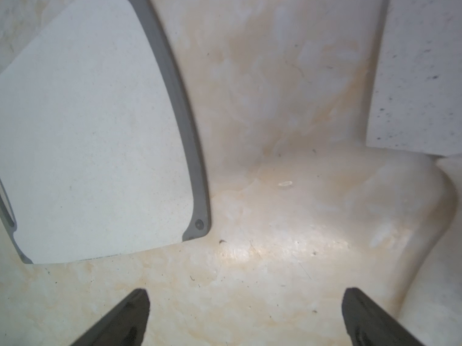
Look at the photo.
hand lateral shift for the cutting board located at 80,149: 16 cm to the left.
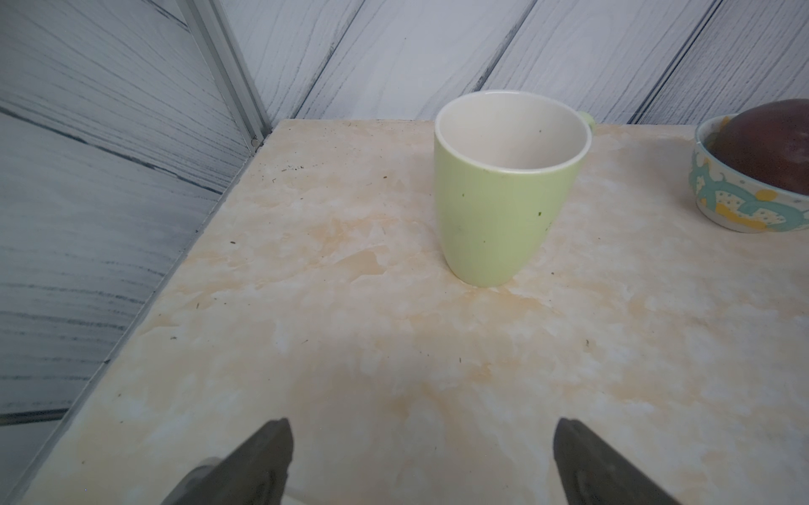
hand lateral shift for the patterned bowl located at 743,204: 25 cm to the right.
